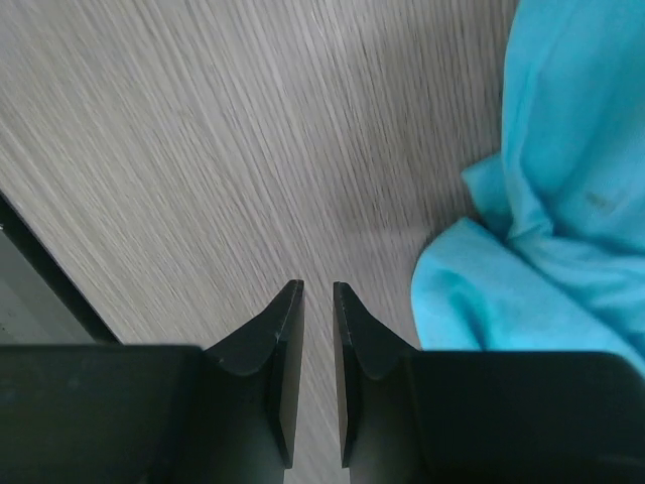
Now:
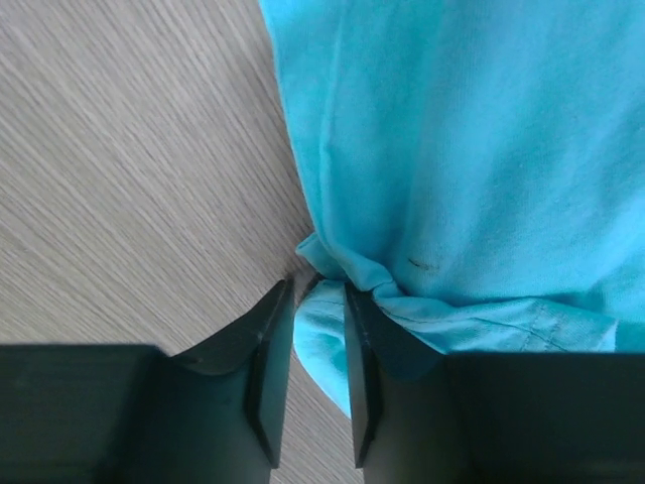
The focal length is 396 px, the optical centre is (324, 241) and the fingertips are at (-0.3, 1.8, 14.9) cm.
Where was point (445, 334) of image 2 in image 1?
[590, 286]
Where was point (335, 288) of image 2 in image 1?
[471, 228]
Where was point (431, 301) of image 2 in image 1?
[589, 247]
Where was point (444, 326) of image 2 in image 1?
[593, 276]
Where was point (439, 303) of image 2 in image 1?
[596, 249]
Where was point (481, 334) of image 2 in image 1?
[628, 288]
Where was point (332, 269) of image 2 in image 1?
[491, 201]
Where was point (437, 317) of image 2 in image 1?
[594, 264]
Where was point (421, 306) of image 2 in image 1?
[581, 250]
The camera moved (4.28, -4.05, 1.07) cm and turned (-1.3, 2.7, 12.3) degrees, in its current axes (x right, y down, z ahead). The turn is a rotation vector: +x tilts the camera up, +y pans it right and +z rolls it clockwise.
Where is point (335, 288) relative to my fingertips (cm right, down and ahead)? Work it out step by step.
Match in image 1: (471, 228)
Lens distortion: small
Corrected for the turn = (471, 228) rotated by (1.3, -2.7, -12.3) degrees = (444, 191)
Shift in x = 444 - 335 = 109 px
Pixels from centre = 444 - 324 = 120 px
Depth = (focal length * move right - pixels from centre * move ahead) / shift = (396 * 4.28 - 120 * 1.07) / 109 = (1694.88 - 128.4) / 109 = 1566.48 / 109 = 14.4 cm
Right of the camera = (x - centre x) * depth / focal length = (335 - 324) * 14.4 / 396 = 0.4 cm
Down from the camera = (y - centre y) * depth / focal length = (288 - 241) * 14.4 / 396 = 1.7 cm
Offset = (right, down, depth) - fingertips = (0.4, 1.7, 14.4) - (-0.3, 1.8, 14.9) = (0.7, -0.1, -0.5) cm
Would the fingertips close on that exact spot? yes
